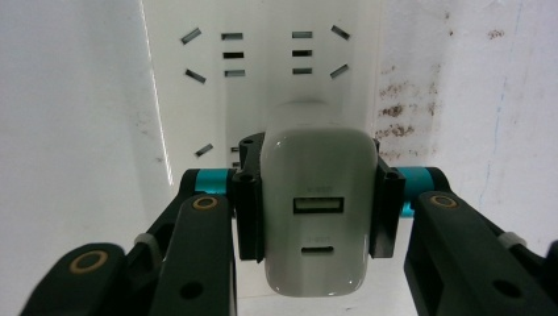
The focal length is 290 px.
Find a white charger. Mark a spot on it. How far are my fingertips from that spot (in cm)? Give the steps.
Where the fingertips would meet: at (301, 174), depth ≈ 11.2 cm
White charger: at (313, 217), depth ≈ 8.2 cm
Forward = object depth - fingertip depth = 8.2 - 11.2 = -3.0 cm
Right of the fingertips ≈ 0.1 cm
Down from the fingertips ≈ 1.1 cm
Total distance = √(forward² + right² + down²) = √((-3.0)² + 0.1² + 1.1²) = 3.2 cm
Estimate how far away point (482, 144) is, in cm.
15.6
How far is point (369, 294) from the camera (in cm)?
18.1
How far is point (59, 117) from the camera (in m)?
0.130
